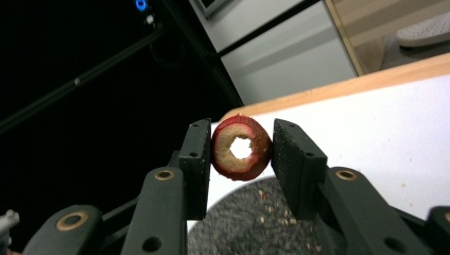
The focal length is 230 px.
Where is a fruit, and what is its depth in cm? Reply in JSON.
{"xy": [239, 125], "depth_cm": 11.1}
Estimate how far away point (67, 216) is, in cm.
5.7
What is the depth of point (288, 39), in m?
1.619
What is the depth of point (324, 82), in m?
1.654
